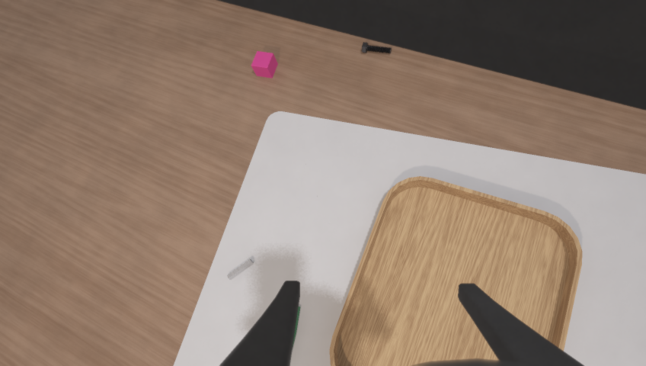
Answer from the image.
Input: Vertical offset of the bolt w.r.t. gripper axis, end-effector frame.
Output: Moving 0.143 meters up aligns it.
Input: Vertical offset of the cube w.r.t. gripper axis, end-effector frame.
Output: Moving 0.123 meters up aligns it.
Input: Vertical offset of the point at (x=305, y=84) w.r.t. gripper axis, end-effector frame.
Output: Moving 0.098 meters up aligns it.
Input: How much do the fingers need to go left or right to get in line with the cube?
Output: Looks like 0.104 meters left.
